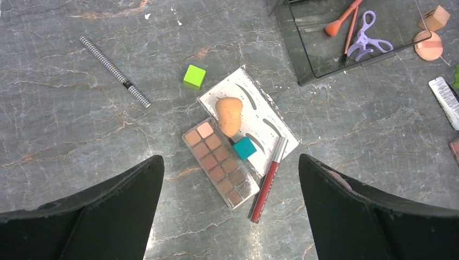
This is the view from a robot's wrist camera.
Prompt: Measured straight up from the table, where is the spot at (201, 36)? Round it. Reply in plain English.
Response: Its height is 0 cm.

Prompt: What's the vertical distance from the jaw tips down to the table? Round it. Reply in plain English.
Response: I'd estimate 20 cm.

